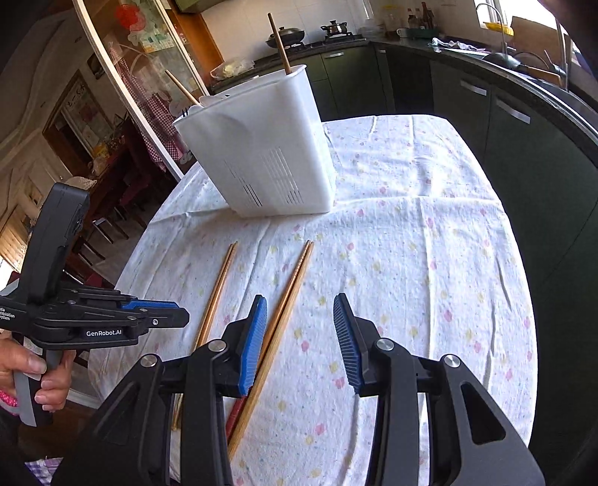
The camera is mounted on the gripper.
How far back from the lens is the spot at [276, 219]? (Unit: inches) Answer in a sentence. The distance from the camera to the spot at [276, 219] is 11.0 in.
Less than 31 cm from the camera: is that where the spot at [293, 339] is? yes
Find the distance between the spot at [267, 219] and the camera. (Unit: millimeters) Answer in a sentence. The spot at [267, 219] is at a depth of 285 mm.
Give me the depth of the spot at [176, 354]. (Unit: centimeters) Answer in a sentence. From the viewpoint of this photo, the spot at [176, 354] is 20.8 cm away.
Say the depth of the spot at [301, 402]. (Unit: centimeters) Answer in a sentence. The spot at [301, 402] appears at a camera distance of 15.0 cm.
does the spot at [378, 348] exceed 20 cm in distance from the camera no
